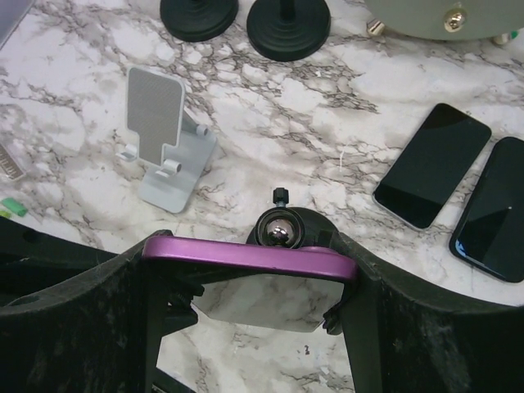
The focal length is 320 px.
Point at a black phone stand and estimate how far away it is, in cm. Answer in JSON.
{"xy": [195, 20], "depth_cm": 43.3}
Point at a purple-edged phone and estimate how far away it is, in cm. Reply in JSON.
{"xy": [295, 284], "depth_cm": 11.3}
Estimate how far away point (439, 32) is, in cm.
37.0
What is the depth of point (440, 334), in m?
0.055
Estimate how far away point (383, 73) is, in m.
0.401
